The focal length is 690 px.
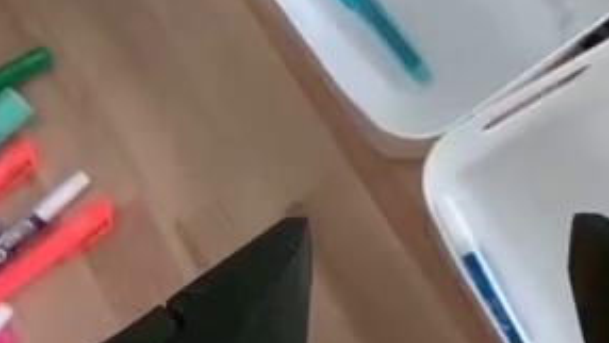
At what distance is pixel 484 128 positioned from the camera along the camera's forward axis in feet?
0.958

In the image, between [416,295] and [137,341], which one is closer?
[137,341]

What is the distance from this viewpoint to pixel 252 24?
1.222ft

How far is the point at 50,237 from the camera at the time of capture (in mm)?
348

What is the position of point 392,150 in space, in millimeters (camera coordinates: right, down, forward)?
(43, -10, 324)

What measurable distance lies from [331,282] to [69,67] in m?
0.178

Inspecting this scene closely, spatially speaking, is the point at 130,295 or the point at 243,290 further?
the point at 130,295

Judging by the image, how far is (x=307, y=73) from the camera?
14.34 inches

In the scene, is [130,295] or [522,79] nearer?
[522,79]

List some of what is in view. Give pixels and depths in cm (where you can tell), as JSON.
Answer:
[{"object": "teal marker", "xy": [371, 11], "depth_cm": 35.9}, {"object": "blue marker", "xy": [495, 305]}]

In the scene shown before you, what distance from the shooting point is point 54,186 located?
1.184 ft

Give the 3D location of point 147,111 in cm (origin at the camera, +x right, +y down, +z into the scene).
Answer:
(-8.0, -3.1, 36.6)

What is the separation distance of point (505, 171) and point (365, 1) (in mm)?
116

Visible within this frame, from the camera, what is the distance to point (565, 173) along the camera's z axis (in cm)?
33.6

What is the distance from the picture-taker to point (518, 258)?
1.092ft

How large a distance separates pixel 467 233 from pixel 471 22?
113mm

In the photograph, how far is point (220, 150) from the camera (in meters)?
0.358

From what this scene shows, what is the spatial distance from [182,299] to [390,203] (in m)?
0.273
